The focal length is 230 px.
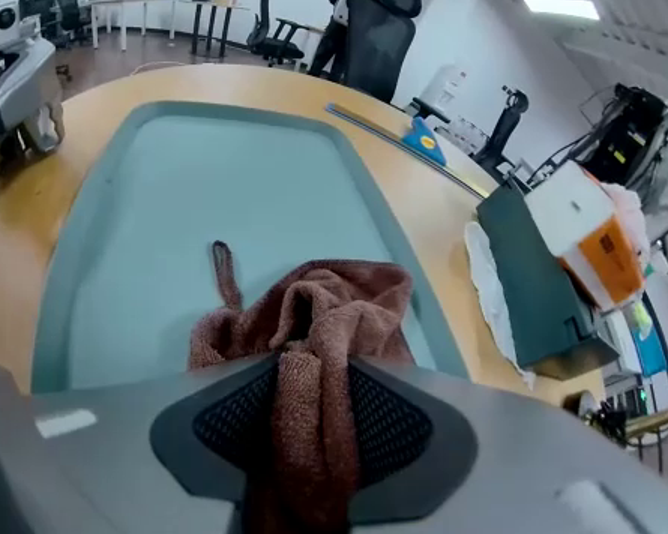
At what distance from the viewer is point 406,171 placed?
0.298m

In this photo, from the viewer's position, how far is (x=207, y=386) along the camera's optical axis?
67 mm

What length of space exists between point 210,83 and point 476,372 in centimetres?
47.2

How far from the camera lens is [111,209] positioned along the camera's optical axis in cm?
11.1

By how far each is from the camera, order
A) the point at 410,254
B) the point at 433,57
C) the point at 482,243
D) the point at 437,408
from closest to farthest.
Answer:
the point at 437,408
the point at 410,254
the point at 482,243
the point at 433,57

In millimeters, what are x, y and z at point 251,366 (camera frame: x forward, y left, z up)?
(91, 35, -44)

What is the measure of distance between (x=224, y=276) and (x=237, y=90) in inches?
11.86

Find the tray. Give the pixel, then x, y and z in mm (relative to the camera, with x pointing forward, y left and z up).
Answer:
(218, 191), at (156, 89, 58)

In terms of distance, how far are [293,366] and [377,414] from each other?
0.039m

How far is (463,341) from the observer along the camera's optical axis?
0.178m

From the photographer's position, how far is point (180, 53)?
1.911 m

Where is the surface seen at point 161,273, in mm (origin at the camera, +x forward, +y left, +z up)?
(111, 99, -6)

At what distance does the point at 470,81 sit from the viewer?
2605 millimetres

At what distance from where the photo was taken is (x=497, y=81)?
2.510 metres

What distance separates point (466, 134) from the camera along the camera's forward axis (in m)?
3.248

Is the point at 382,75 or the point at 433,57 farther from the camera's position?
the point at 433,57

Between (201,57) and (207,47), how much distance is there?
0.499 metres

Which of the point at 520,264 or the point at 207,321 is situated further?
the point at 520,264

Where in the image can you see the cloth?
(311, 317)
